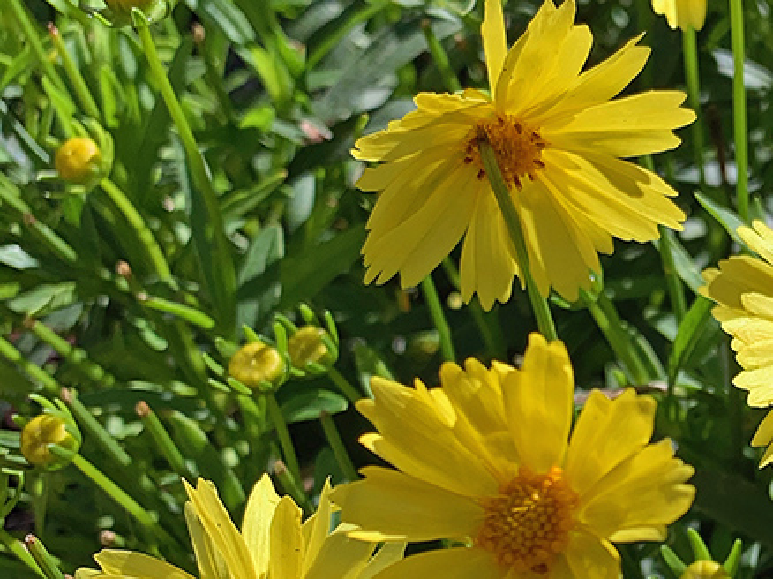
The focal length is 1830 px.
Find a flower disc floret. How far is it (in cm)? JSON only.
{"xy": [528, 519], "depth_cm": 19.9}
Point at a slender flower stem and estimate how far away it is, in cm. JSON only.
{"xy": [200, 184], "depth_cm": 25.3}
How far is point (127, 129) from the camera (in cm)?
28.2
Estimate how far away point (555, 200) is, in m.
0.226
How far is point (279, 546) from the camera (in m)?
0.217
